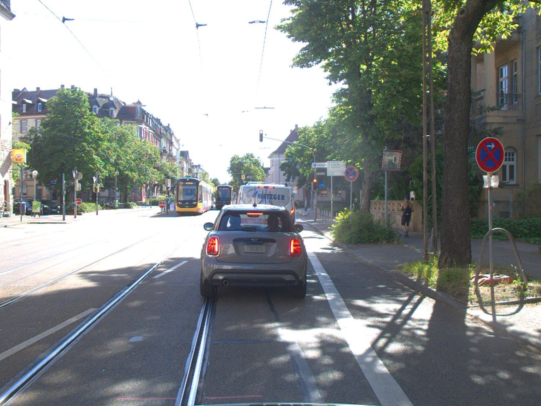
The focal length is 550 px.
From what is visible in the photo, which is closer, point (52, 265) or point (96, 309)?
point (96, 309)

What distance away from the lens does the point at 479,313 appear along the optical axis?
8.08 metres

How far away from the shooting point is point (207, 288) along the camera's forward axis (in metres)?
8.52

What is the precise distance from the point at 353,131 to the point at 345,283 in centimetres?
1053

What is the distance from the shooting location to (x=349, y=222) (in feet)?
69.4

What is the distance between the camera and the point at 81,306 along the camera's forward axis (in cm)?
786

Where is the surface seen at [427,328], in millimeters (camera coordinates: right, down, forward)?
(1994, 1520, 6963)

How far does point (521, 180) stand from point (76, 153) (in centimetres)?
4864

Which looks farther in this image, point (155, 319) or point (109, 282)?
point (109, 282)

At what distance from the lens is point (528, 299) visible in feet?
28.9

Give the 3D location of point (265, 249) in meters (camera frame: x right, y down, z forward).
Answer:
(-0.08, 0.68, 8.31)

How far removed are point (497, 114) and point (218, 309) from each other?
2362 cm

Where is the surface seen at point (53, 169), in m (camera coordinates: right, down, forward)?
(-23.92, -3.52, 59.78)

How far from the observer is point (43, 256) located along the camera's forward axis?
1491 centimetres

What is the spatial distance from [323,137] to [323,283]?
163 ft

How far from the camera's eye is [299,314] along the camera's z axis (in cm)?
746

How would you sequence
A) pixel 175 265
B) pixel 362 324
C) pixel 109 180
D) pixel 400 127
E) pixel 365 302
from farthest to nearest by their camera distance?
pixel 109 180
pixel 400 127
pixel 175 265
pixel 365 302
pixel 362 324

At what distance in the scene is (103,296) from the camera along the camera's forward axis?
8.67 m

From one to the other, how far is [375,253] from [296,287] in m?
8.57

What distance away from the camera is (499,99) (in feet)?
99.5

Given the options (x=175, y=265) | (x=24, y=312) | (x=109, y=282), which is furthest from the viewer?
(x=175, y=265)

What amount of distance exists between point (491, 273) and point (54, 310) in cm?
743

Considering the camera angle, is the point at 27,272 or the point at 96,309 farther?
the point at 27,272
